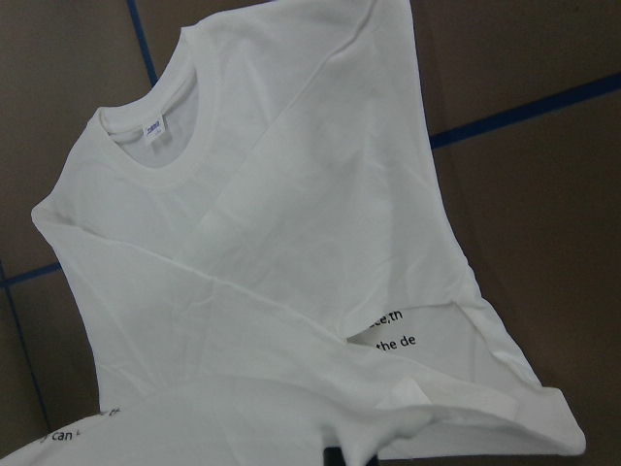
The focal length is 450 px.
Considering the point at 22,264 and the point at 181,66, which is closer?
the point at 181,66

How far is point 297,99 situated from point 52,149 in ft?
1.15

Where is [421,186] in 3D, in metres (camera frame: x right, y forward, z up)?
(0.085, 0.348, 0.035)

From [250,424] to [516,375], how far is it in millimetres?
220

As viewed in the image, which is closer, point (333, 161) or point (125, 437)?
point (125, 437)

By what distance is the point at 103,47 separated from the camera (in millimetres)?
487

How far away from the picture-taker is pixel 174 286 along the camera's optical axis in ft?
1.60

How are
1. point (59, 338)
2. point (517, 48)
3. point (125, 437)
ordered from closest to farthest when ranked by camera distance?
point (125, 437)
point (517, 48)
point (59, 338)

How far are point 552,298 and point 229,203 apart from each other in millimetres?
287

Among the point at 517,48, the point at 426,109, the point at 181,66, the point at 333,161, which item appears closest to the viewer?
the point at 517,48

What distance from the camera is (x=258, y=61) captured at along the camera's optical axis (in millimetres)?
399

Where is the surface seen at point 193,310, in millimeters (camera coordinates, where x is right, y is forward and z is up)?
(-127, 481, -84)

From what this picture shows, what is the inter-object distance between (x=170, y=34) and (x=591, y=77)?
0.37 meters

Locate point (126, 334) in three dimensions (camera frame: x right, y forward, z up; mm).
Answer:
(-222, 537, -123)

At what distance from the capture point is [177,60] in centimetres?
44.2

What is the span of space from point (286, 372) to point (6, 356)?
51.3 cm

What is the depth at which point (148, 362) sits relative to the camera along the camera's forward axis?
52.7 cm

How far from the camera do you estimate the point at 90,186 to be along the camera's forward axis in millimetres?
531

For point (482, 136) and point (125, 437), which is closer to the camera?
point (125, 437)

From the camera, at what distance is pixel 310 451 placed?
19.2 centimetres

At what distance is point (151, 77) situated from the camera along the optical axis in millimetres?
462

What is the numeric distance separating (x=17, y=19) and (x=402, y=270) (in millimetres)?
557

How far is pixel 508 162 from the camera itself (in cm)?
31.9
